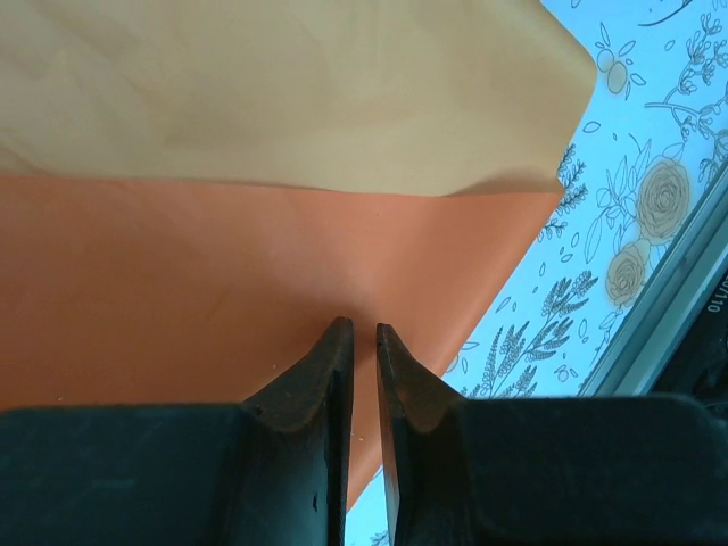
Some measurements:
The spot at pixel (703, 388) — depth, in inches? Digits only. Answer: 9.4
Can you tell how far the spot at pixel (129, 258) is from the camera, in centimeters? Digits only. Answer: 12.3
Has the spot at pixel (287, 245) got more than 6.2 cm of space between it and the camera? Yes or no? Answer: Yes
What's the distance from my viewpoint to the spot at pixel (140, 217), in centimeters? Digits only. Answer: 12.3
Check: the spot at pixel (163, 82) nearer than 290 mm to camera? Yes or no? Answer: Yes
